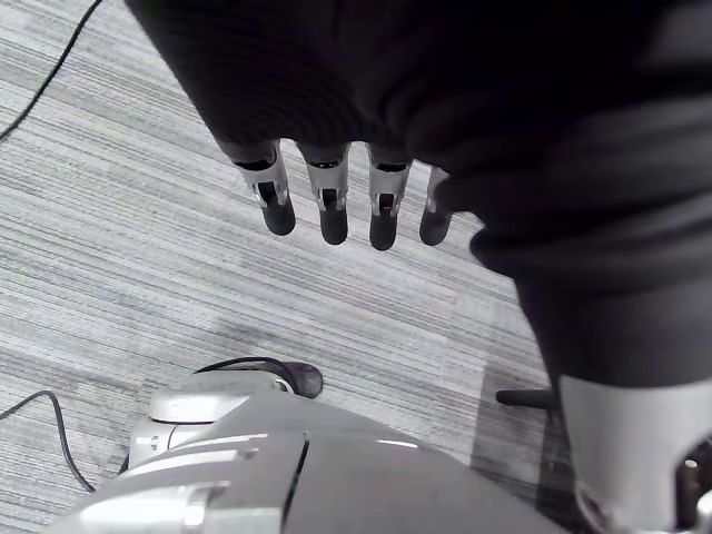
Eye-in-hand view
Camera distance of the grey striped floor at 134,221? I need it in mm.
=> 549 mm from the camera.
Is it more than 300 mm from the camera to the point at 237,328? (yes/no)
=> Yes
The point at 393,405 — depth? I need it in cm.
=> 58.8 cm or so.
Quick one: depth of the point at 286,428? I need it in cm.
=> It's about 15.7 cm away.
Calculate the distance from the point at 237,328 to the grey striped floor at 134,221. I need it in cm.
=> Close to 24.4 cm.
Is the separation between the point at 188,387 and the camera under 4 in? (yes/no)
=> No
